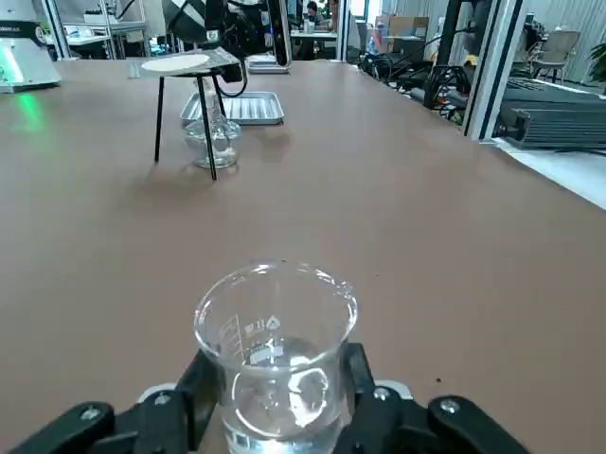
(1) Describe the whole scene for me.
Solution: A black gripper is holding a clear glass beaker over a brown tabletop. Further back there's a stand on thin black legs with a glass vessel beneath it, plus a silver tray and part of another robot arm. Cables, electronics and an office chair are visible in the background on the right.
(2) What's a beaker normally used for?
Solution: It's used for holding, mixing and heating liquids in a lab.
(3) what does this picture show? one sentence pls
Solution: A wrist-camera view of a gripper holding a glass beaker above a brown table, with lab items and robot hardware in the background.
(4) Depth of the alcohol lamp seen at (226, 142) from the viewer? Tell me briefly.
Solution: Looks like 0.494 metres.
